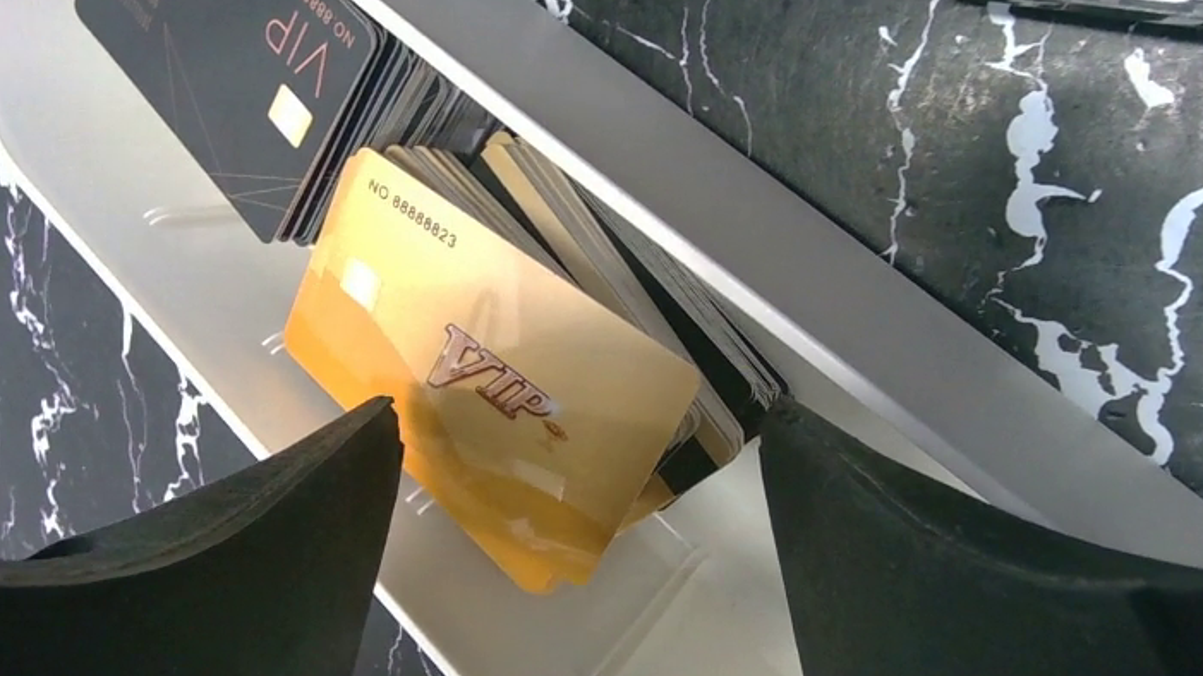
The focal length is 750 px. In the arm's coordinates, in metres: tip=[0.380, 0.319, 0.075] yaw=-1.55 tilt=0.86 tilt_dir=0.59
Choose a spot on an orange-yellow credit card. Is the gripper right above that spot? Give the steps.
Orange-yellow credit card: at (539, 392)
Where the gripper would land: (548, 406)
Offset right in the image ≈ 0.002 m
Offset up in the image ≈ 0.005 m
Image right, in the arm's axes = (cos(yaw), sin(yaw)) = (cos(-1.55), sin(-1.55)) = (0.021, -1.000)
Image up, in the arm's axes = (-sin(yaw), cos(yaw)) = (1.000, 0.021)
Move = offset right × image right + offset up × image up = 0.002 × (0.021, -1.000) + 0.005 × (1.000, 0.021) = (0.005, -0.002) m
New position = tip + move = (0.380, 0.319) + (0.005, -0.002) = (0.385, 0.317) m
Distance to move = √(0.005² + (-0.002)²) = 0.005 m
Lined up (within 0.02 m)? 0.005 < 0.02, so yes
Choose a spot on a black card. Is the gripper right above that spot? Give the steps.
Black card: at (235, 36)
Where the gripper would land: (548, 406)
Offset right in the image ≈ -0.066 m
Offset up in the image ≈ 0.074 m
Image right, in the arm's axes = (cos(yaw), sin(yaw)) = (cos(-1.55), sin(-1.55)) = (0.021, -1.000)
Image up, in the arm's axes = (-sin(yaw), cos(yaw)) = (1.000, 0.021)
Move = offset right × image right + offset up × image up = -0.066 × (0.021, -1.000) + 0.074 × (1.000, 0.021) = (0.073, 0.068) m
New position = tip + move = (0.380, 0.319) + (0.073, 0.068) = (0.453, 0.387) m
Distance to move = √(0.073² + 0.068²) = 0.100 m
Lined up (within 0.02 m)? 0.100 ≥ 0.02, so no
